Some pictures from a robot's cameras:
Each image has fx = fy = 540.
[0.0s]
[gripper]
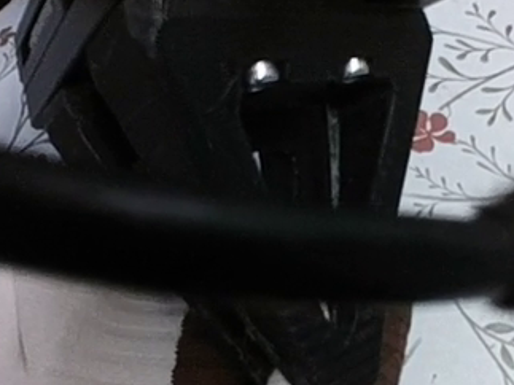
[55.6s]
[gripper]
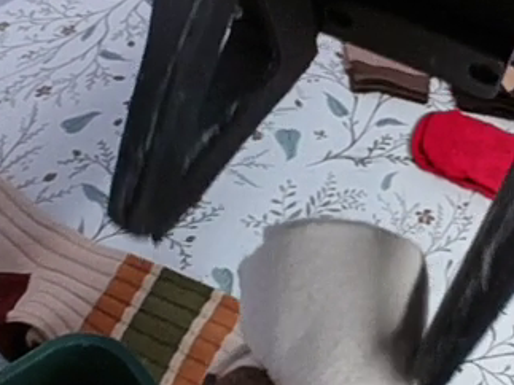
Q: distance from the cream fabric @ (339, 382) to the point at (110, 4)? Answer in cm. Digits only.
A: 51.3
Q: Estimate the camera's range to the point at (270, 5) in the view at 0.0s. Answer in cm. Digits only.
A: 8.2
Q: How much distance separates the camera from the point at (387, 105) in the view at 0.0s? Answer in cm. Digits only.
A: 10.5
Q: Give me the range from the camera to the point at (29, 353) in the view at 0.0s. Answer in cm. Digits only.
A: 12.7
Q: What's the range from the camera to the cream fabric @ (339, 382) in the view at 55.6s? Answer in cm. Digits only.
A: 8.5
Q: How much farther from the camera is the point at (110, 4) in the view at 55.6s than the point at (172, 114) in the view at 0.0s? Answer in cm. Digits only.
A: 44.3
